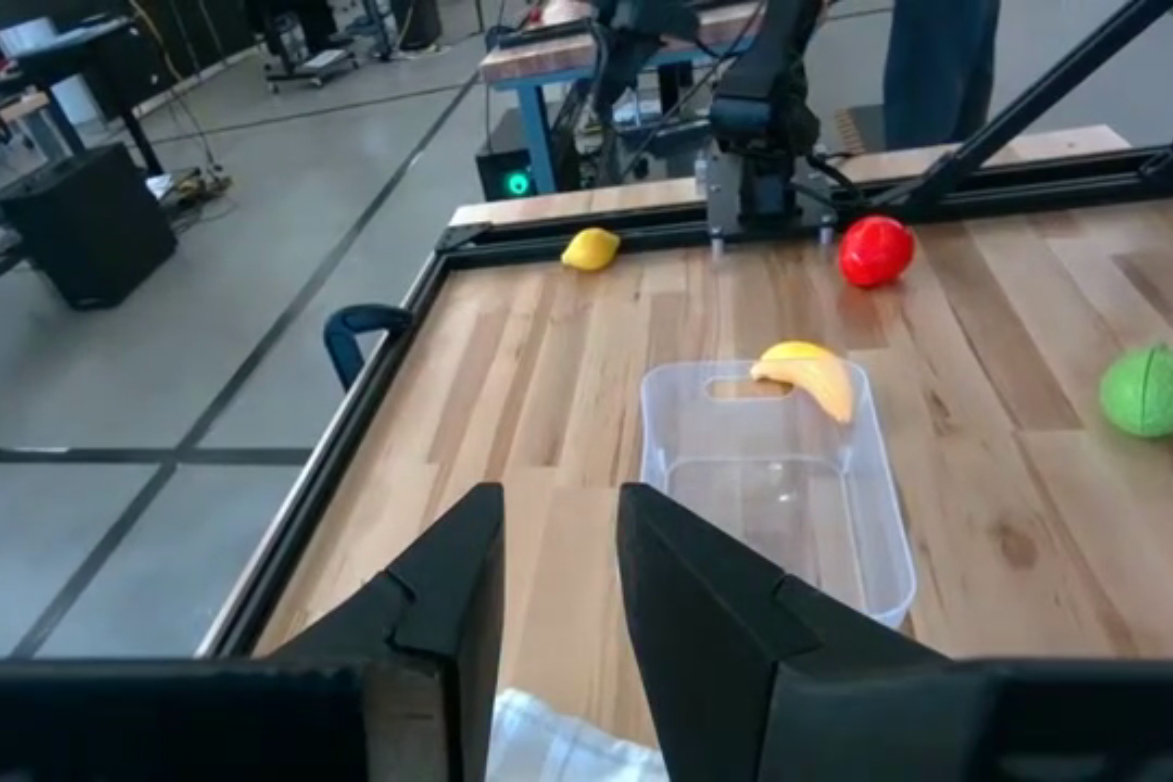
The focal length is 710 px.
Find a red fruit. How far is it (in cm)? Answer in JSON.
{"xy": [878, 242], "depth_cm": 62.2}
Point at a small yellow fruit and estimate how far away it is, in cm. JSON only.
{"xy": [594, 248], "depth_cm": 77.7}
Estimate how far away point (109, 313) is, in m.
3.517
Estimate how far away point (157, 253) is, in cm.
383.2
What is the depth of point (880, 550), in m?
0.426
